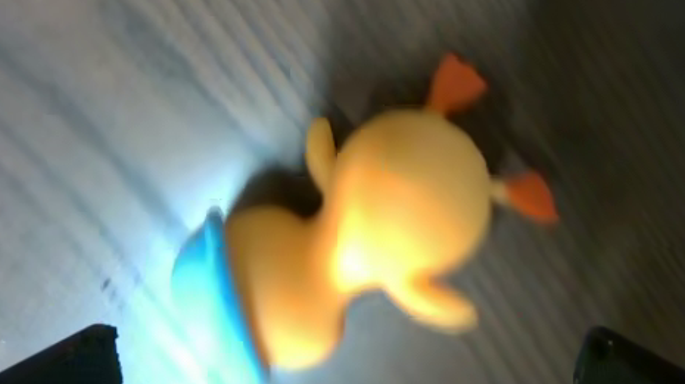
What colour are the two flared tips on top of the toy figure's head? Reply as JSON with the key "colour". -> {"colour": "orange-red"}
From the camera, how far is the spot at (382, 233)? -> approximately 13.8 centimeters
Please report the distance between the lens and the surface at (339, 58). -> approximately 16.3 centimeters
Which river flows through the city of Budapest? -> The Danube flows through Budapest.
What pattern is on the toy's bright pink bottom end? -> It's blue, not pink.
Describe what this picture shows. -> A blurry close-up shows a small toy figure lying on a grey, wood-grained surface, with dark gripper tips at the lower corners.
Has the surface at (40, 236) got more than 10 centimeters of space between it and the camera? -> yep
